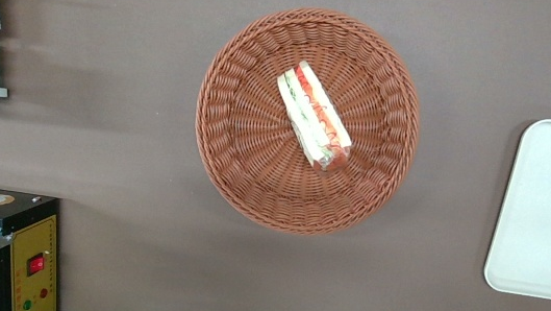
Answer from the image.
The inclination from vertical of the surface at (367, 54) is 25°.
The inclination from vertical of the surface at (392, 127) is 32°.
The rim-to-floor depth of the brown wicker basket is 0.047 m.
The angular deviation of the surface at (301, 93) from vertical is 46°.
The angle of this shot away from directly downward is 9°.
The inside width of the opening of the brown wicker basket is 0.274 m.
